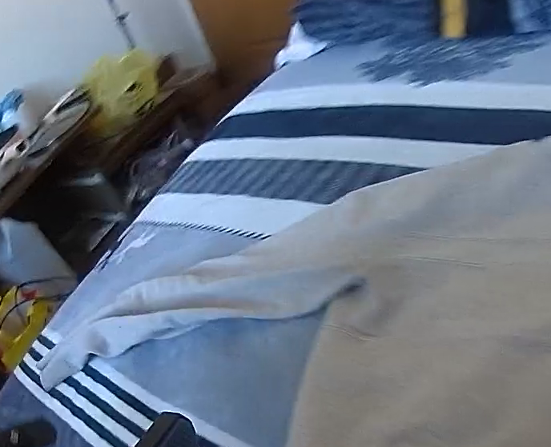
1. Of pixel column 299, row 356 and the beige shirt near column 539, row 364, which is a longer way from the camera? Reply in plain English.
Of the pair pixel column 299, row 356 and the beige shirt near column 539, row 364, the one farther out is pixel column 299, row 356.
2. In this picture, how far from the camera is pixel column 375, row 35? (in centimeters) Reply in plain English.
Measured from the camera, pixel column 375, row 35 is 102.5 centimeters away.
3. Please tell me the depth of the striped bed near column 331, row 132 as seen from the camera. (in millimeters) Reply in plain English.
The striped bed near column 331, row 132 is at a depth of 785 millimeters.
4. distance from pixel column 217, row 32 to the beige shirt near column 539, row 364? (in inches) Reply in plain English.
Straight-line distance, pixel column 217, row 32 to the beige shirt near column 539, row 364: 101.0 inches.
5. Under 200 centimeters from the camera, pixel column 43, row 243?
yes
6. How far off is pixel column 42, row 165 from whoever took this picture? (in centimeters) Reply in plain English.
The estimated depth of pixel column 42, row 165 from the camera is 143.2 centimeters.
